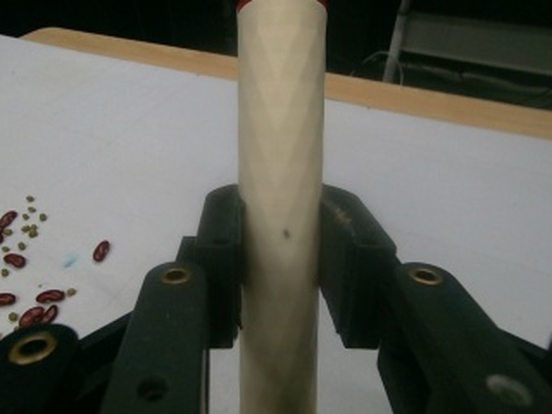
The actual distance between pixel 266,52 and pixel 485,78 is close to 186.5 cm.
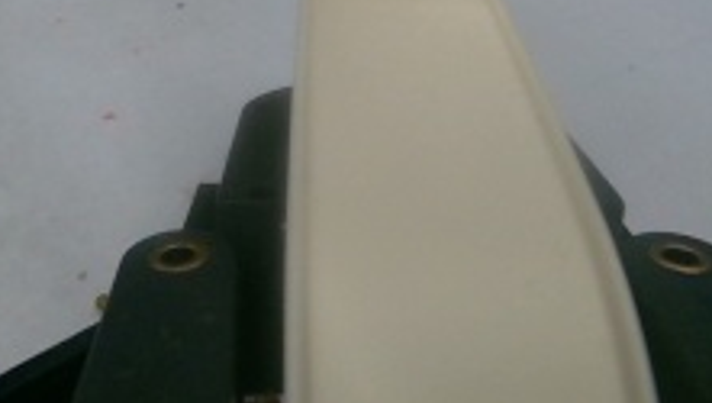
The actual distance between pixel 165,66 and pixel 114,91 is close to 2.0 cm.
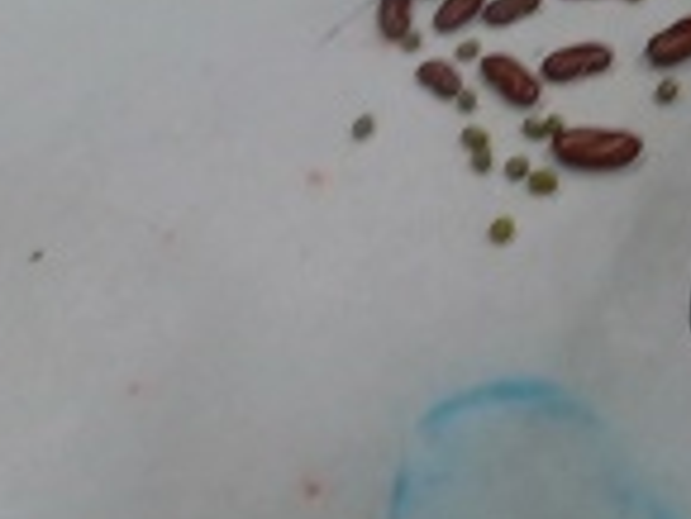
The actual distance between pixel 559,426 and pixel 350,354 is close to 4.1 cm.
